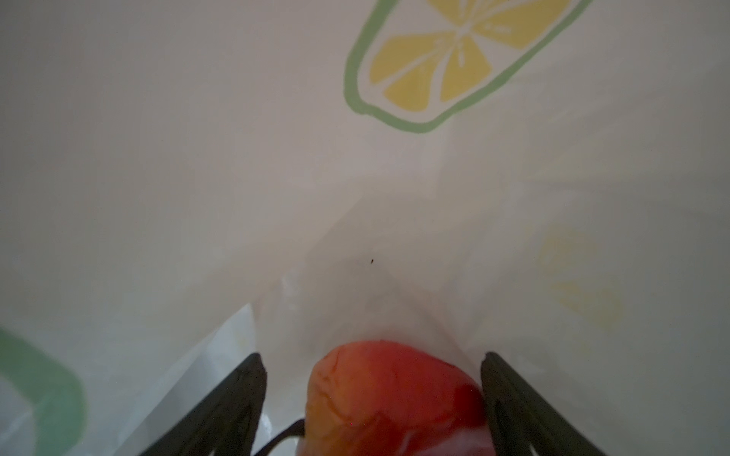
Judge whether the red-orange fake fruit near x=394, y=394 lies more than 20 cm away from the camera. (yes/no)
No.
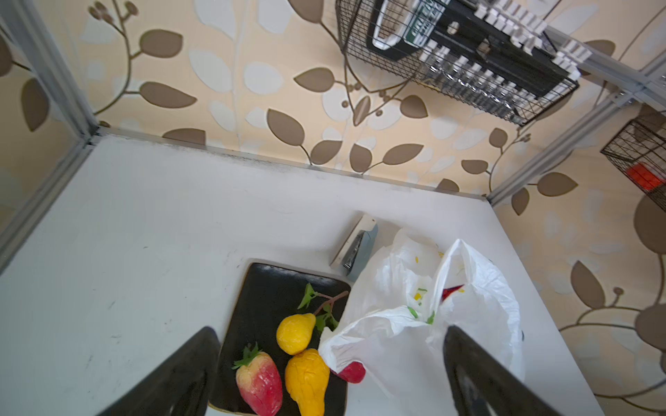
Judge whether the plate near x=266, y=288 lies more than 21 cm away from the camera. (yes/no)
Yes.
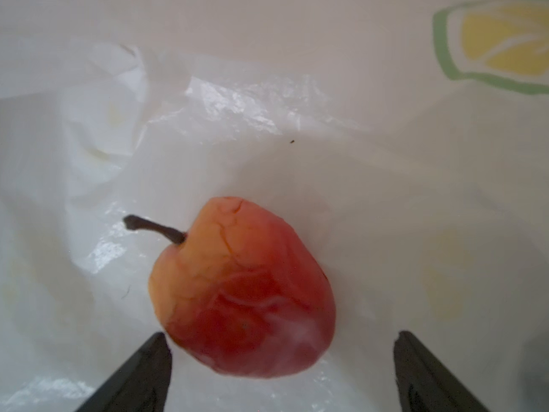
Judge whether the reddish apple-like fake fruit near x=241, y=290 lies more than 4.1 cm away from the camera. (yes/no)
Yes.
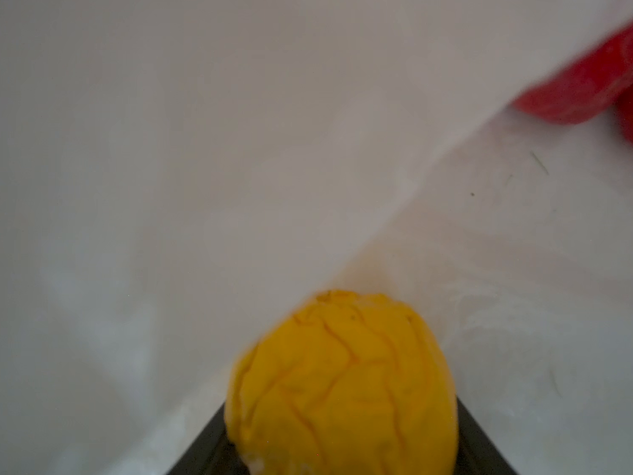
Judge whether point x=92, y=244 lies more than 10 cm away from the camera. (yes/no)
Yes.
